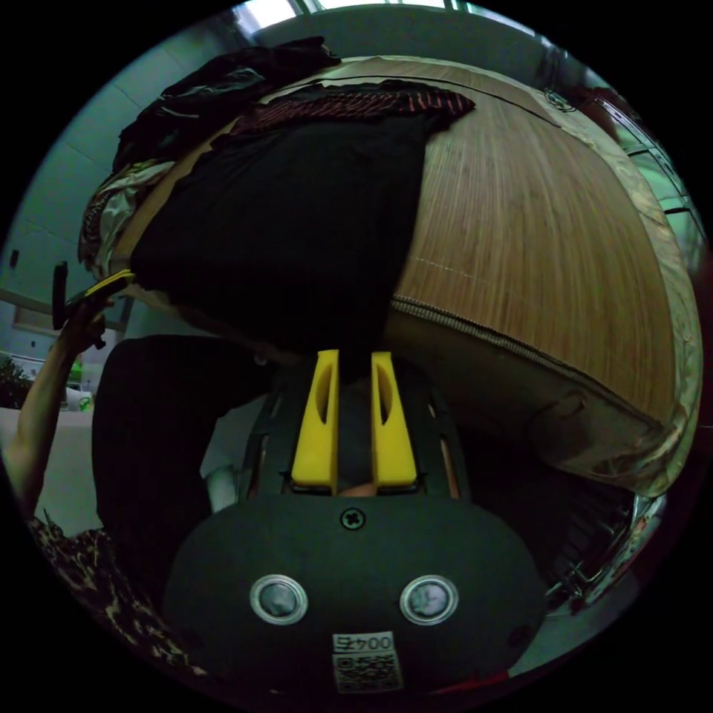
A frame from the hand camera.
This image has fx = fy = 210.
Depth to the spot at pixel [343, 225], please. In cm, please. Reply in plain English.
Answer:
In camera coordinates, the spot at pixel [343, 225] has a depth of 14.8 cm.
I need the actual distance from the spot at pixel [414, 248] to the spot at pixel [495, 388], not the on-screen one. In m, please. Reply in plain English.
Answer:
The distance of the spot at pixel [414, 248] from the spot at pixel [495, 388] is about 0.131 m.
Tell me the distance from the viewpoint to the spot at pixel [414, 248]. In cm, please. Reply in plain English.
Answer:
The spot at pixel [414, 248] lies at roughly 14.0 cm from the camera.
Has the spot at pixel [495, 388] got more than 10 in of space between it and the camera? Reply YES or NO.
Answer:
NO
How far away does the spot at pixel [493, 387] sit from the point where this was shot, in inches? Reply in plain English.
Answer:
The range from the camera to the spot at pixel [493, 387] is 5.9 in.
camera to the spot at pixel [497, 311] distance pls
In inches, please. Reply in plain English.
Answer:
Along the camera's viewing axis, the spot at pixel [497, 311] is 5.0 in out.
